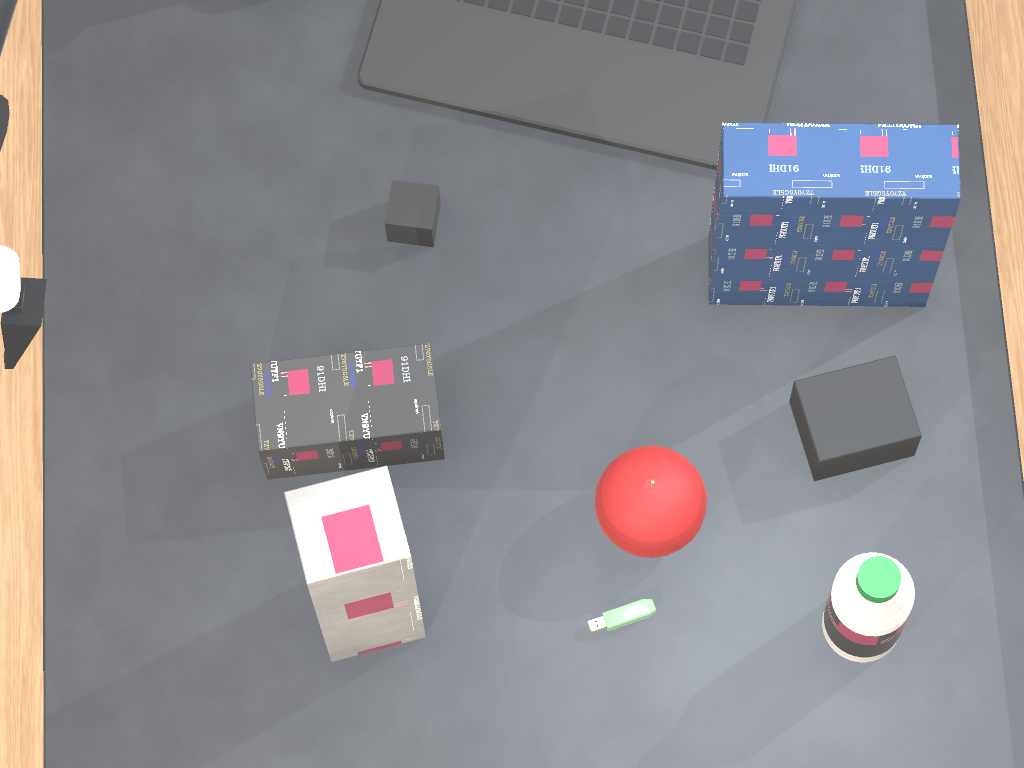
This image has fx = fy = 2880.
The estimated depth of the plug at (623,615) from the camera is 2.1 m.
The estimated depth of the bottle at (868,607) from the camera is 2.0 m.
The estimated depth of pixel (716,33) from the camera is 2.2 m.
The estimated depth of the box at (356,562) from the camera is 1.9 m.
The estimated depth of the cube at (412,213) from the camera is 2.2 m.
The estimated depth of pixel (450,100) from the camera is 2.2 m.
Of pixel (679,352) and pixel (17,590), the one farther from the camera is pixel (17,590).
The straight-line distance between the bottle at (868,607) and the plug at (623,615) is 0.2 m.
